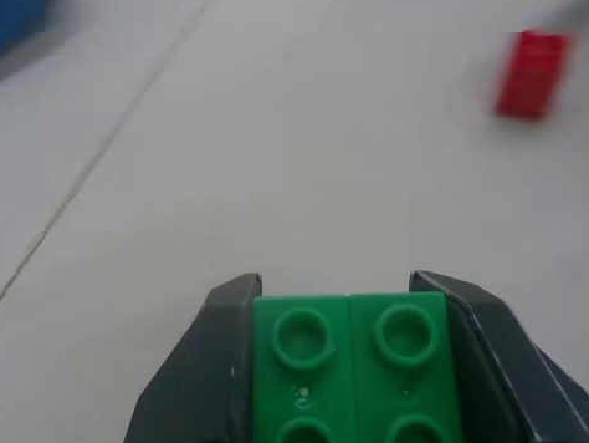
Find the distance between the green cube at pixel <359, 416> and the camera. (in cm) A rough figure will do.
7 cm
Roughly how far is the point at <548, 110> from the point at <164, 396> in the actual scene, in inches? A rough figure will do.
12 in
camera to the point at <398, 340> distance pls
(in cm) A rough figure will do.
8 cm
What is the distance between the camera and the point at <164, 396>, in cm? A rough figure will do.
6 cm
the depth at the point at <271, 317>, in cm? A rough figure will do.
8 cm
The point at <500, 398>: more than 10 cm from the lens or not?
no
